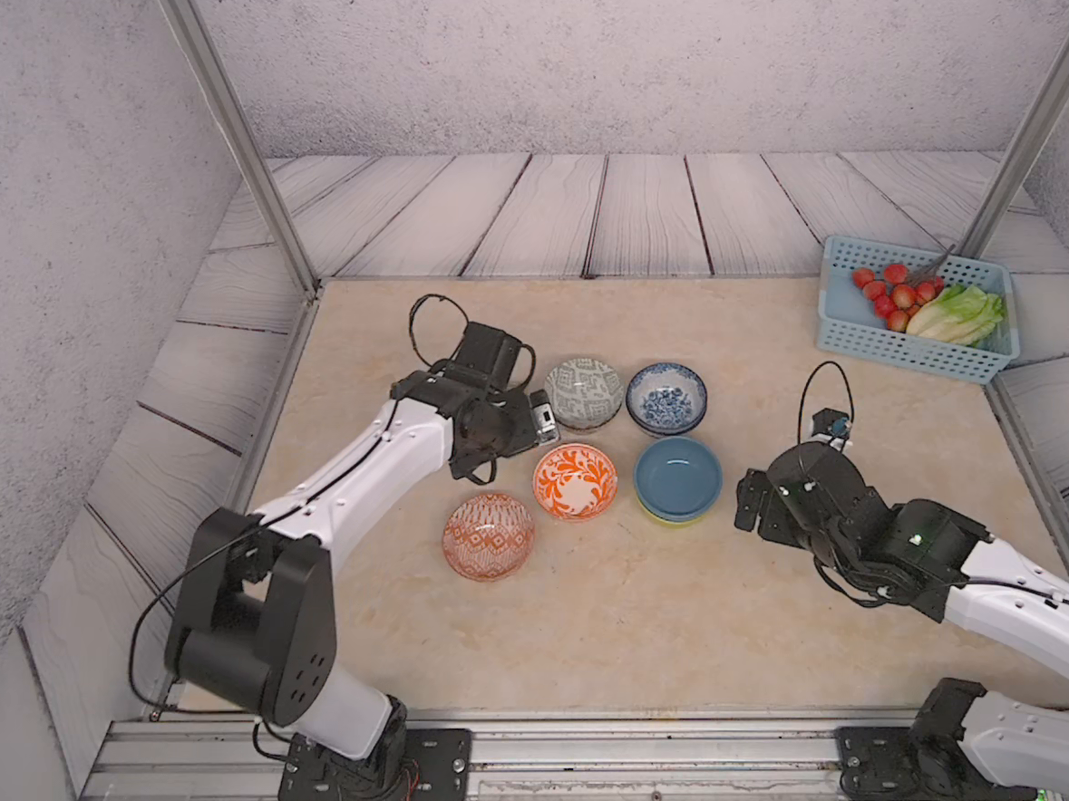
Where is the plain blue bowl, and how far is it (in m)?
(675, 478), 0.926 m
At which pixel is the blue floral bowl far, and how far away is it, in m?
(665, 399), 1.037 m
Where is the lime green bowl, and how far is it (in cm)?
(640, 502), 89.8 cm
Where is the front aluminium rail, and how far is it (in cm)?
(614, 760), 76.1 cm
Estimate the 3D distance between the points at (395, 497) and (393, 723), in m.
0.268
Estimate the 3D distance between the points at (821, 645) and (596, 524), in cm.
31.5
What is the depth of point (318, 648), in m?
0.462
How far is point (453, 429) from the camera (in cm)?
61.4
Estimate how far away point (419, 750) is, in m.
0.751
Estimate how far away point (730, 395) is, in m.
1.090
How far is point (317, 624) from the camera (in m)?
0.453
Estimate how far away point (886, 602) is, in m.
0.553
